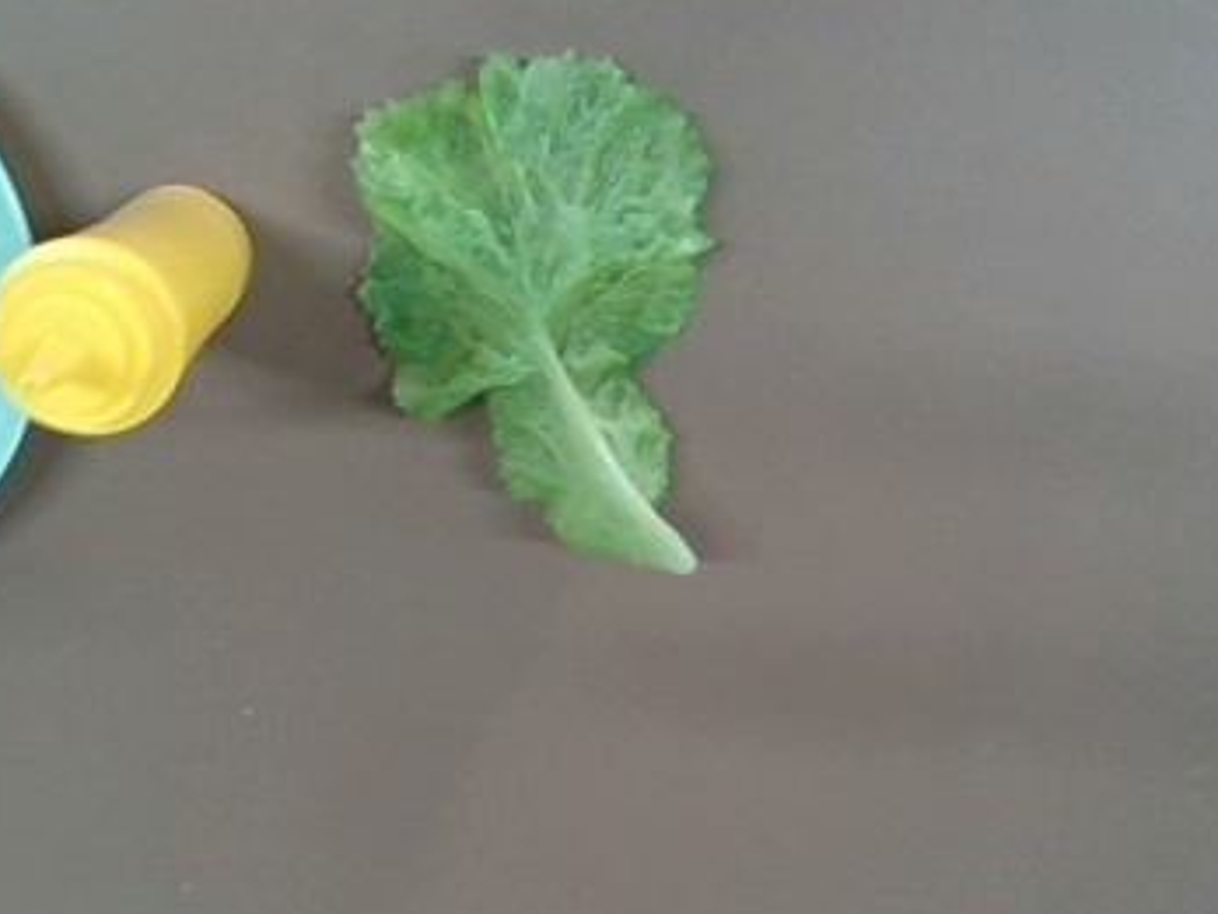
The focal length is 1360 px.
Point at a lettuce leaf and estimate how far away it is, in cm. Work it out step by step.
Location: (530, 187)
Endpoints: (519, 495), (538, 61)
Apparent size = sqrt((538 - 519)**2 + (495 - 61)**2) = 434 px
Actual size ~ 13.6 cm
Depth = focal length * actual size / apparent size = 1360 * 13.6 / 434 = 42.6 cm
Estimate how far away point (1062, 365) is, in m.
0.45
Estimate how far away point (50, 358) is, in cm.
30.9
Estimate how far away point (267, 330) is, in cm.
45.7
